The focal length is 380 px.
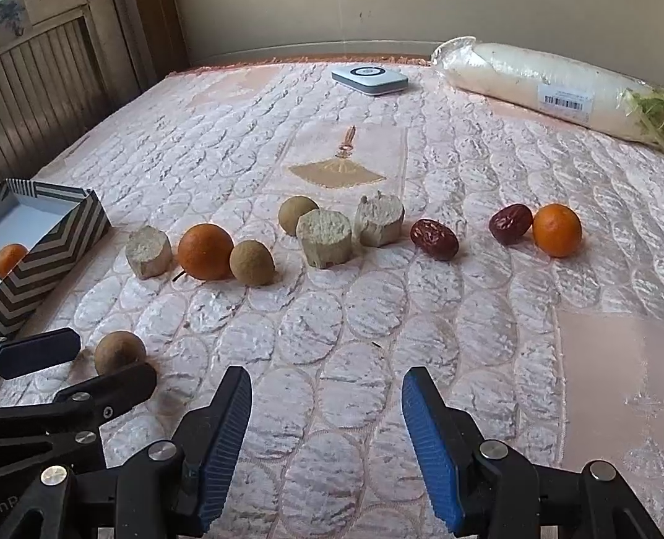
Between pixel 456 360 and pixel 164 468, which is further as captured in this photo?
pixel 456 360

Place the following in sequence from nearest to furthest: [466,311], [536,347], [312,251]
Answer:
[536,347]
[466,311]
[312,251]

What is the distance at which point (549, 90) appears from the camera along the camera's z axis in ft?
1.02

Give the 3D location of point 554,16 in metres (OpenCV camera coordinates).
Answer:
(0.423, -0.481, 0.511)

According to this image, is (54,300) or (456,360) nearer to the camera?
(456,360)

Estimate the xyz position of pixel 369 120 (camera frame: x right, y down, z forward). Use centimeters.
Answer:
(3.6, -14.4, 34.9)

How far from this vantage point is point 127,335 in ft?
0.54

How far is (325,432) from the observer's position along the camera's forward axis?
14.5cm

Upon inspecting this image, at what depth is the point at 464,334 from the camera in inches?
6.80

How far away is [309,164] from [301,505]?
0.24 meters

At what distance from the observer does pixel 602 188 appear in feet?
0.81

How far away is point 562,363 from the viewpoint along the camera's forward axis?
6.00 inches

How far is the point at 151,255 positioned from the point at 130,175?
0.17m

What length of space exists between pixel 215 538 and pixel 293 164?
26.4 centimetres

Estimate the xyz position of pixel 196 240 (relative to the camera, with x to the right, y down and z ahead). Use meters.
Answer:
(-0.074, -0.016, 0.199)

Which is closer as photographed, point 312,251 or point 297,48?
point 312,251

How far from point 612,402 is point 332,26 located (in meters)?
0.77

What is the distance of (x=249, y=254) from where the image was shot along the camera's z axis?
19.8 centimetres

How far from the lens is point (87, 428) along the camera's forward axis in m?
0.10

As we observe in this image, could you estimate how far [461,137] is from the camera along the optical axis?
31.5 centimetres

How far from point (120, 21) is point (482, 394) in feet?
2.86

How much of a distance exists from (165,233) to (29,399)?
5.76 inches

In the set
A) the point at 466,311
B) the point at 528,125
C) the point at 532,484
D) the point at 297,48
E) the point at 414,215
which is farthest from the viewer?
the point at 297,48
